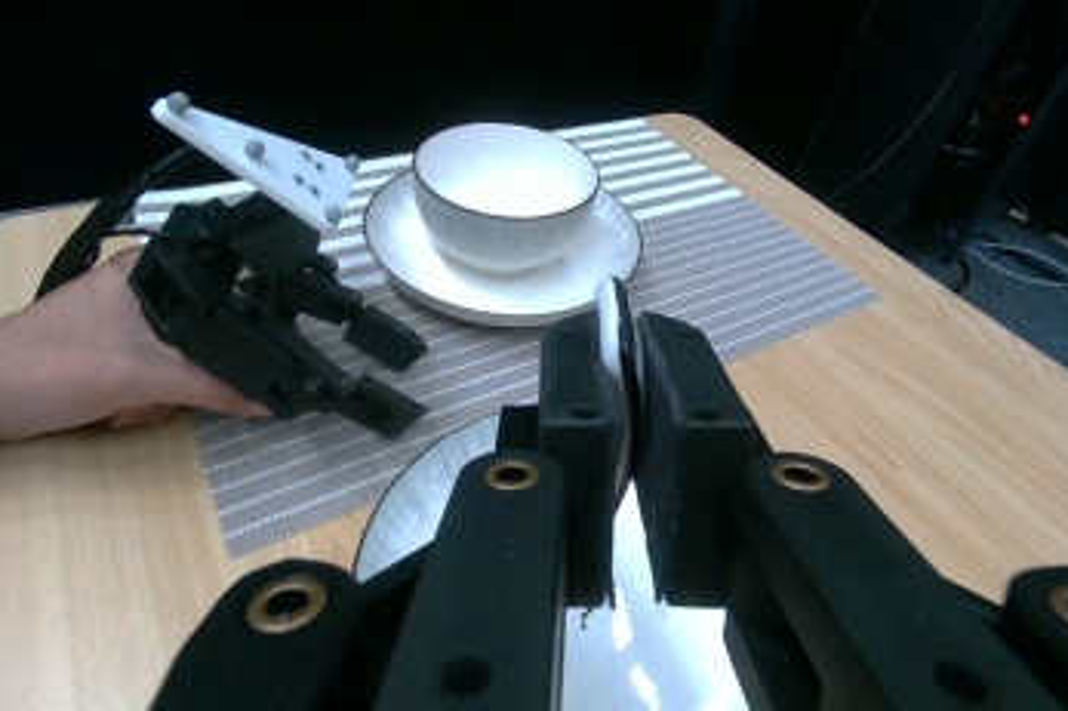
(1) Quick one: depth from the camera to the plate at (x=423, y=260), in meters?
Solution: about 0.436 meters
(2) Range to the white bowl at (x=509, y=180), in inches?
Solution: about 17.7 inches
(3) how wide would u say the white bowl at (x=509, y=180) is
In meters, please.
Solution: about 0.107 meters
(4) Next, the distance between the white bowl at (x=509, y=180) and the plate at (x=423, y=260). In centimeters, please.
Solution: about 7.9 centimeters
